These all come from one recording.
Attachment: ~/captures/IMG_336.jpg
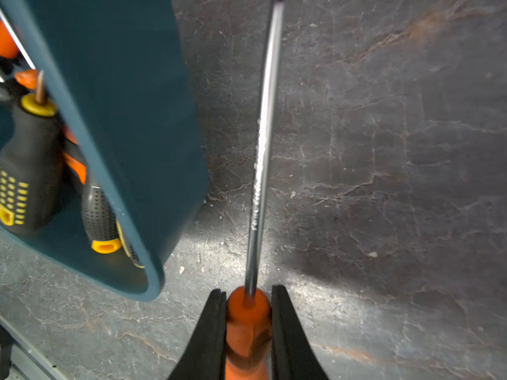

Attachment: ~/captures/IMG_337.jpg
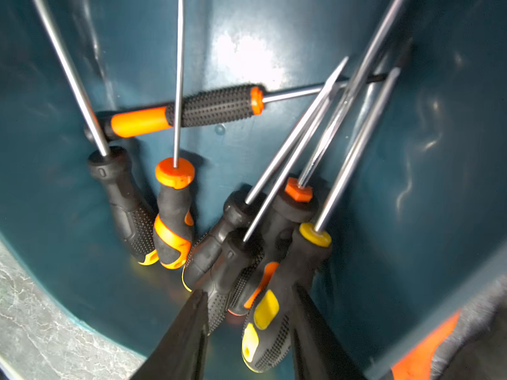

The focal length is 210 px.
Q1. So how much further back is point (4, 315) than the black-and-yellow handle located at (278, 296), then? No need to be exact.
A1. Approx. 10 centimetres

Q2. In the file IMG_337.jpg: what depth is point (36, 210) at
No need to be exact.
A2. Approx. 9 centimetres

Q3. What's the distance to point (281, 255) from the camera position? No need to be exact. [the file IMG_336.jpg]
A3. Approx. 14 centimetres

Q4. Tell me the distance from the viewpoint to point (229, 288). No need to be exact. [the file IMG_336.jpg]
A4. Approx. 15 centimetres

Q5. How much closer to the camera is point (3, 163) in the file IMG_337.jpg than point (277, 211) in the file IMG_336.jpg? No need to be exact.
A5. 6 centimetres

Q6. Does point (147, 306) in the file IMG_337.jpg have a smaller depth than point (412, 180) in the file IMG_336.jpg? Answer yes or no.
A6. No

